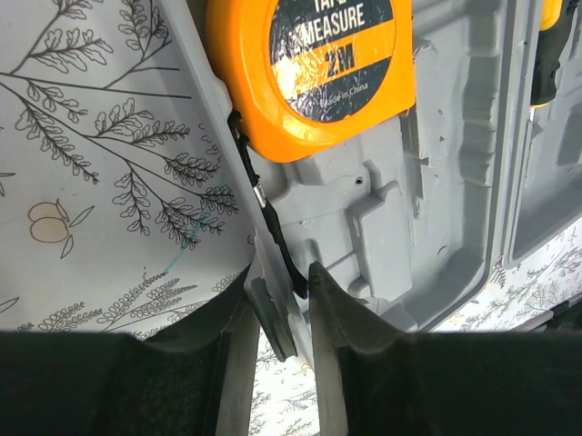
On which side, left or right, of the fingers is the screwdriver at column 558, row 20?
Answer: Right.
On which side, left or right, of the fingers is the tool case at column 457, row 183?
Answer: Right.
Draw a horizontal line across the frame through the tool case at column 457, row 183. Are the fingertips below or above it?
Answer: Below.
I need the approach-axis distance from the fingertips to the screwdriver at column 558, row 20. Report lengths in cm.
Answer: 7.9 cm.
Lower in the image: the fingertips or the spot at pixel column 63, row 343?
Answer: The spot at pixel column 63, row 343.
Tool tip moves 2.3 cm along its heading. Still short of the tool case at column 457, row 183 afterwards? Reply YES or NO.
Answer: YES.
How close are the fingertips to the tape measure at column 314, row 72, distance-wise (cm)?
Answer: 8.1 cm.
